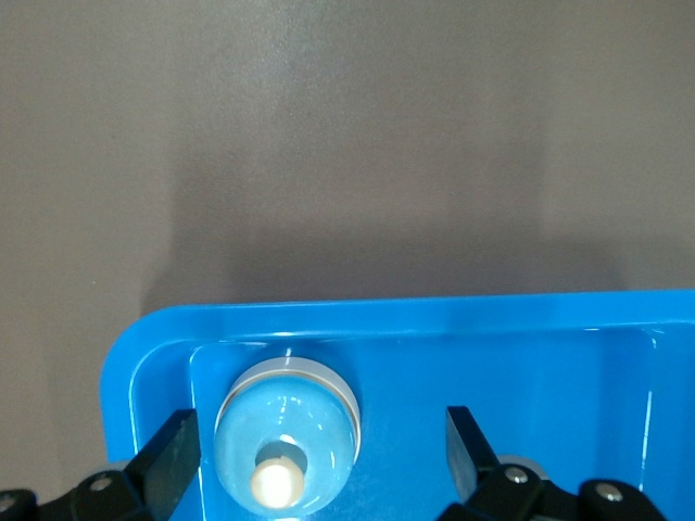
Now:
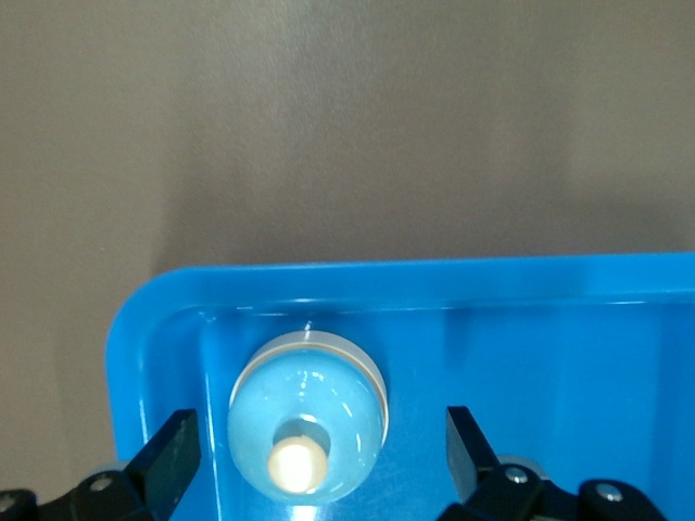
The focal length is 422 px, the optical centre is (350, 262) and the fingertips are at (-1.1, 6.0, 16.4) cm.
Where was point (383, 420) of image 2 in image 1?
[355, 438]
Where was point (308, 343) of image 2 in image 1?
[288, 370]
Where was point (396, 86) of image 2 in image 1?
[368, 136]
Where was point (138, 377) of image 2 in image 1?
[130, 403]
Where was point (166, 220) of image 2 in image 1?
[155, 257]
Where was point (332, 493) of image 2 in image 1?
[310, 506]
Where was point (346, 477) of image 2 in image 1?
[322, 491]
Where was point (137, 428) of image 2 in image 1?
[129, 445]
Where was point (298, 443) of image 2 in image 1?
[278, 464]
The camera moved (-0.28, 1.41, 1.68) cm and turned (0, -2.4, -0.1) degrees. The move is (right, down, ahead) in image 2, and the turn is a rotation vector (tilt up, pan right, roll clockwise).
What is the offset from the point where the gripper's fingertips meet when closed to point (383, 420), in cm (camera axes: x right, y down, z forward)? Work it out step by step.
Same point in image 1: (355, 438)
Lens distortion: small
Without the rotation = (355, 438) rotated by (0, 2.4, 0.1) degrees = (372, 438)
Disparity in y = 438 - 420 = 18 px
Pixels from centre = 438 - 262 = 176 px
Depth = (focal length · move down - pixels from centre · move ahead) / disparity = (422 · 1.41 - 176 · 1.68) / 18 = (595.02 - 295.68) / 18 = 299.34 / 18 = 16.6 cm
Right of the camera = (x - centre x) · depth / focal length = (383 - 350) · 16.6 / 422 = 1.3 cm
Down from the camera = (y - centre y) · depth / focal length = (420 - 262) · 16.6 / 422 = 6.2 cm
Offset = (right, down, depth) - fingertips = (1.3, 6.2, 16.6) - (-1.1, 6.0, 16.4) = (2.4, 0.2, 0.2) cm
Is that point where the fingertips would close? maybe
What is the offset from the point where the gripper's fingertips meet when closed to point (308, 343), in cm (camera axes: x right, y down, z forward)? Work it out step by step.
Same point in image 1: (288, 370)
Lens distortion: small
Without the rotation = (288, 370) rotated by (0, 2.4, 0.1) degrees = (306, 369)
Disparity in y = 369 - 343 = 26 px
Pixels from centre = 369 - 262 = 107 px
Depth = (focal length · move down - pixels from centre · move ahead) / disparity = (422 · 1.41 - 107 · 1.68) / 26 = (595.02 - 179.76) / 26 = 415.26 / 26 = 16.0 cm
Right of the camera = (x - centre x) · depth / focal length = (308 - 350) · 16.0 / 422 = -1.6 cm
Down from the camera = (y - centre y) · depth / focal length = (343 - 262) · 16.0 / 422 = 3.1 cm
Offset = (right, down, depth) - fingertips = (-1.6, 3.1, 16.0) - (-1.1, 6.0, 16.4) = (-0.5, -2.9, -0.4) cm
Is that point where the fingertips would close? no
